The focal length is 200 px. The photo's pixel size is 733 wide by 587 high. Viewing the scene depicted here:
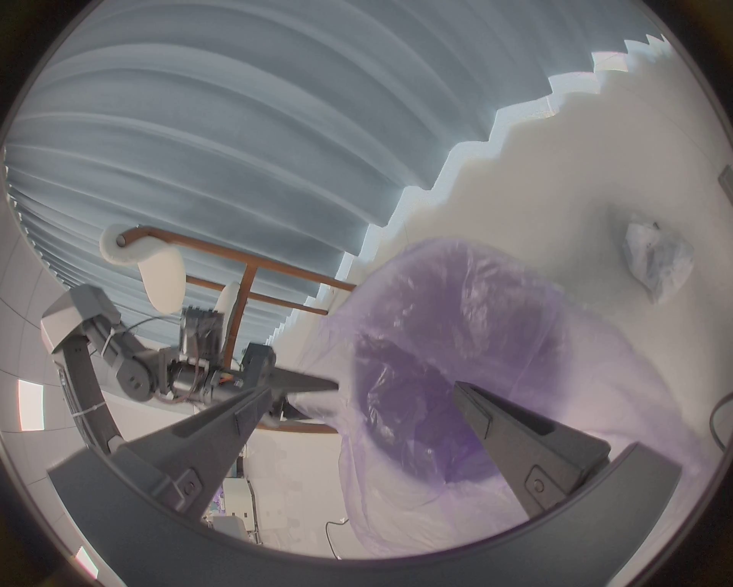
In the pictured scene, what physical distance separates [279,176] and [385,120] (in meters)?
0.354

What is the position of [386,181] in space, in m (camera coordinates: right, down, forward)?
(0.065, -0.353, 0.577)

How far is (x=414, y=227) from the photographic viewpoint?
58.7 cm

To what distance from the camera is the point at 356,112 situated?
0.352 m

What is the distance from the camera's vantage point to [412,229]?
0.595 m

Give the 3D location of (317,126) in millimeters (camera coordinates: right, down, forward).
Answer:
(-130, -445, 425)

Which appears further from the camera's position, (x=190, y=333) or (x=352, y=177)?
(x=352, y=177)

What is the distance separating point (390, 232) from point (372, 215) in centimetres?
10.3

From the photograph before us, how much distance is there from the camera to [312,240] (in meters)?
0.782

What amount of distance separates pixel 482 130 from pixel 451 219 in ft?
0.851

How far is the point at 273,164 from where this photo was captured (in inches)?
17.15

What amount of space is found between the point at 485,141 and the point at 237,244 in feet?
2.931

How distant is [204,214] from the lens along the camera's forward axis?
1.889 ft

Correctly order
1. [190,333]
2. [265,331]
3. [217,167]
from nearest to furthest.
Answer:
[190,333] < [217,167] < [265,331]

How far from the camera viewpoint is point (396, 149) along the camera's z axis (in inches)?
16.76

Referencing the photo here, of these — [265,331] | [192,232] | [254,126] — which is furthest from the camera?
[265,331]

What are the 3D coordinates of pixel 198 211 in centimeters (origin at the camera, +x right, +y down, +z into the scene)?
(-61.2, -29.8, 56.0)

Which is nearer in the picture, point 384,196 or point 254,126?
point 254,126

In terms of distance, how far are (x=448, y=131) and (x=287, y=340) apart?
1.395 meters

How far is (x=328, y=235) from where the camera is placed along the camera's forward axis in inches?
27.18

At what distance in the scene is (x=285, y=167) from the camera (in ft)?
1.480

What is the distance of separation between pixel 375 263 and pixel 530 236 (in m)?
0.507

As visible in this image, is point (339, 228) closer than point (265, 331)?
Yes
